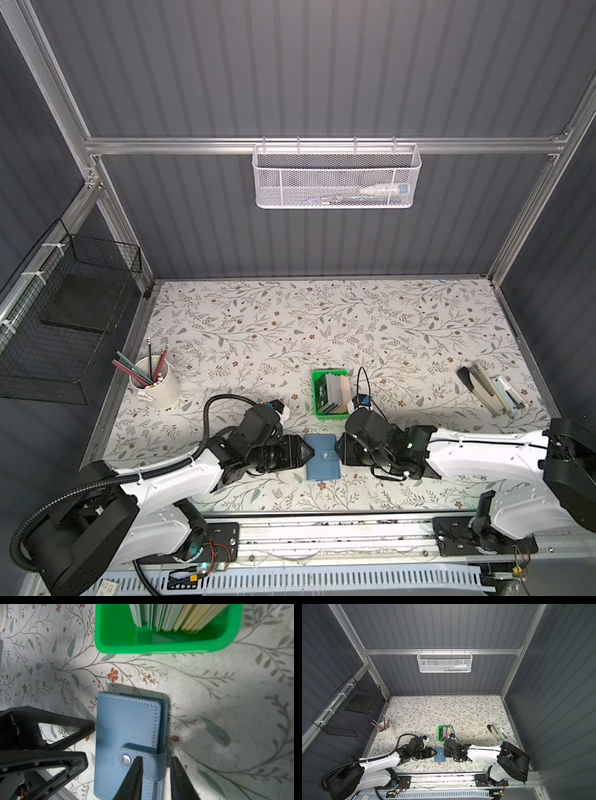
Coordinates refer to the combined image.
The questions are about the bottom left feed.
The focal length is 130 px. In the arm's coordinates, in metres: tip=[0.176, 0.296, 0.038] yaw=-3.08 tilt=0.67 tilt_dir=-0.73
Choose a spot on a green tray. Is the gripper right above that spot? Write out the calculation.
Green tray: at (116, 628)
Going straight down, the gripper lands at: (163, 755)
Gap right in the picture ≈ -0.035 m
Gap up in the picture ≈ 0.098 m
Picture right, in the arm's axes = (cos(yaw), sin(yaw)) = (cos(-3.08), sin(-3.08)) = (-0.998, -0.062)
Picture up, in the arm's axes = (-sin(yaw), cos(yaw)) = (0.062, -0.998)
Move = gap right × picture right + gap up × picture up = -0.035 × (-0.998, -0.062) + 0.098 × (0.062, -0.998) = (0.041, -0.096) m
Goal = tip + move = (0.176, 0.296) + (0.041, -0.096) = (0.217, 0.200) m
Length of the move = √(0.041² + (-0.096)²) = 0.104 m
Lined up (within 0.02 m)? 0.104 ≥ 0.02, so no
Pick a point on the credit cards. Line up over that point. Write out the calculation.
Credit cards: at (170, 604)
Going straight down, the gripper lands at: (163, 755)
Gap right in the picture ≈ 0.019 m
Gap up in the picture ≈ 0.095 m
Picture right, in the arm's axes = (cos(yaw), sin(yaw)) = (cos(-3.08), sin(-3.08)) = (-0.998, -0.062)
Picture up, in the arm's axes = (-sin(yaw), cos(yaw)) = (0.062, -0.998)
Move = gap right × picture right + gap up × picture up = 0.019 × (-0.998, -0.062) + 0.095 × (0.062, -0.998) = (-0.013, -0.096) m
Goal = tip + move = (0.176, 0.296) + (-0.013, -0.096) = (0.163, 0.200) m
Length of the move = √((-0.013)² + (-0.096)²) = 0.097 m
Lined up to begin with (within 0.02 m)? 0.097 ≥ 0.02, so no
